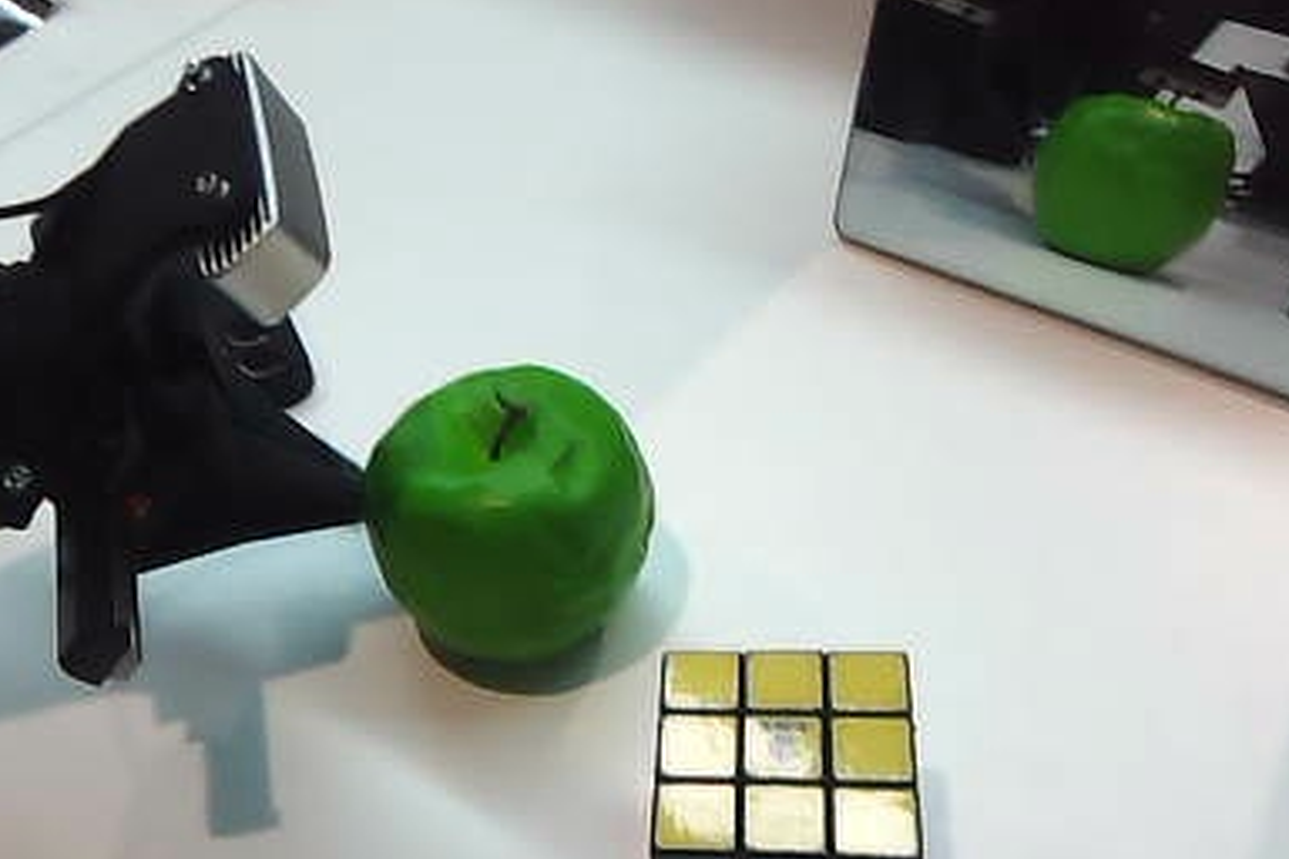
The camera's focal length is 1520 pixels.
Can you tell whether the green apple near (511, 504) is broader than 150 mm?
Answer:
Nope.
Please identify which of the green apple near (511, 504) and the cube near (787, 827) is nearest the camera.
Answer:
The cube.
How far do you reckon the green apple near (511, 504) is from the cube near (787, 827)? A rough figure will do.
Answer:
114 mm.
